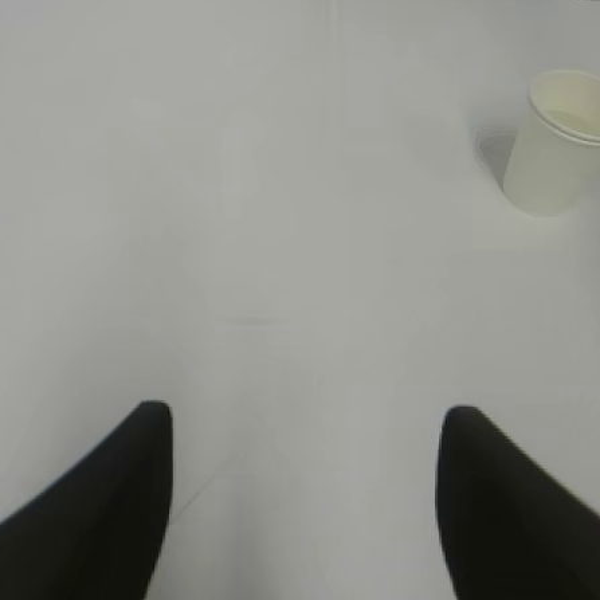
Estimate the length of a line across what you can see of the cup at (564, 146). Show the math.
Real size ≈ 6.0 cm
Edge pixels: (526, 116), (597, 172)
Size in pixels = √((597 − 526)² + (172 − 116)²) = 90 px
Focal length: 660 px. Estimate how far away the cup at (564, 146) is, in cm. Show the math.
Depth = focal length × real size ÷ size in pixels = 660 × 6.0 ÷ 90 = 44.0 cm
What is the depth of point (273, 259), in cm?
43.6
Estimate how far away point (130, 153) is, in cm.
48.4
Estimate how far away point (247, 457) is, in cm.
35.0
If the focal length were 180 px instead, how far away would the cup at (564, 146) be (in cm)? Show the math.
Depth = focal length × real size ÷ size in pixels = 180 × 6.0 ÷ 90 = 12.0 cm
